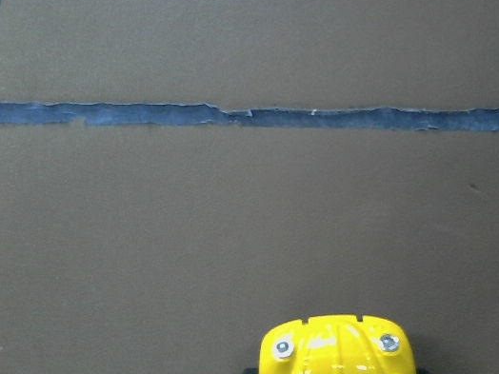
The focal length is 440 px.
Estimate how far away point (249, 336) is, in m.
0.165
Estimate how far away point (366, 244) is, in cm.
17.1
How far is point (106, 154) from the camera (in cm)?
17.7
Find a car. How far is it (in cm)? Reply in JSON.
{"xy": [327, 347], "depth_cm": 13.0}
